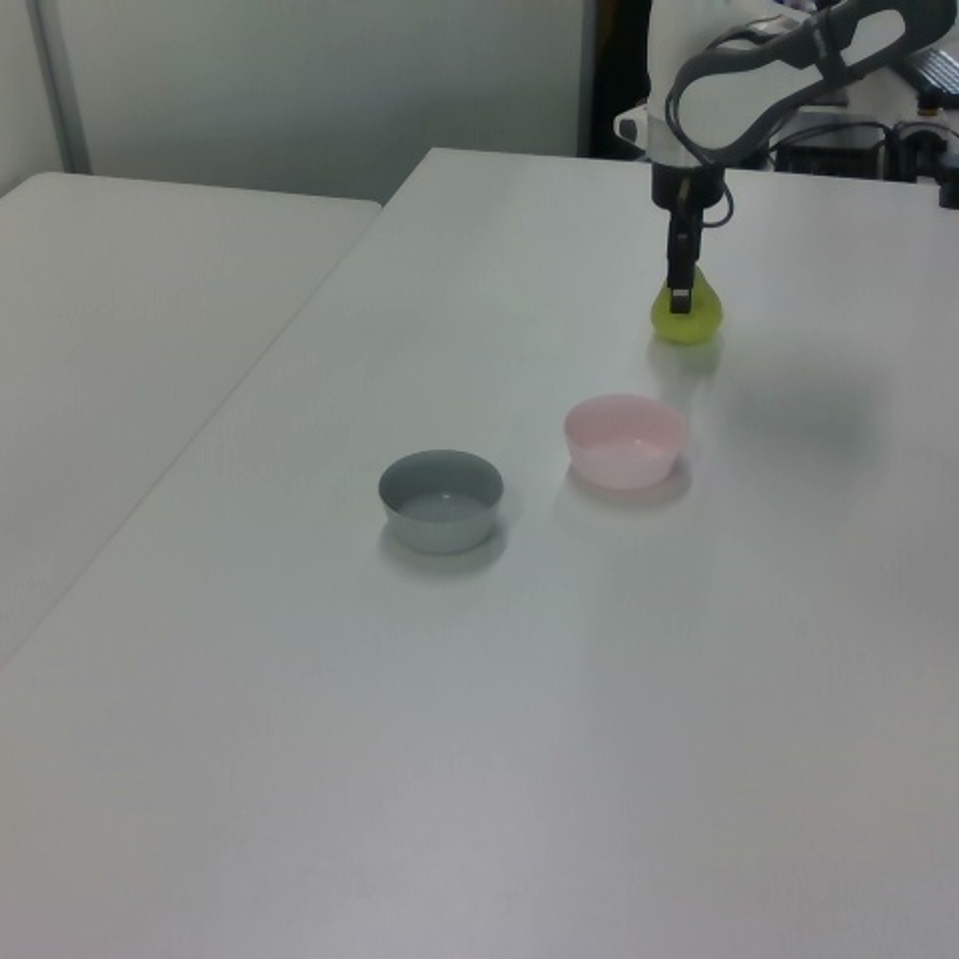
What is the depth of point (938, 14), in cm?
95.8
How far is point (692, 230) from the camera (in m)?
1.288
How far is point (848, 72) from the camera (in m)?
1.013
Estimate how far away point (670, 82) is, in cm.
119.5
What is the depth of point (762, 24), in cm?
112.4
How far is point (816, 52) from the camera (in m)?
1.017
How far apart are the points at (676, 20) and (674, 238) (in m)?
0.219
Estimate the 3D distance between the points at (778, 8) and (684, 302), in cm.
31.3
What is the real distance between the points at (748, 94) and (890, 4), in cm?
13.2
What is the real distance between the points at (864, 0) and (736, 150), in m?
0.165
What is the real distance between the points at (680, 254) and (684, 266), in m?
0.014
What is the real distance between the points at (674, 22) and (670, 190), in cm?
17.6
